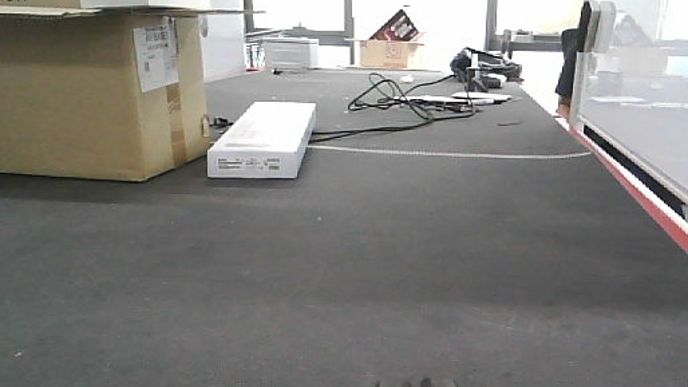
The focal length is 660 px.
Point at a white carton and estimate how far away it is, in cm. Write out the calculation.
Position in the image: (264, 146)
Endpoints: (218, 139), (308, 139)
Apparent size = 308 - 218 = 90 px
Actual size ≈ 14.9 cm
Distance = focal length × actual size / apparent size = 660 × 14.9 / 90 = 109.3 cm
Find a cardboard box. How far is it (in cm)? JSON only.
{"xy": [98, 97], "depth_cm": 95.7}
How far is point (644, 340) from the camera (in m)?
0.556
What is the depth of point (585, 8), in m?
1.596
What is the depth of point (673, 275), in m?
0.698
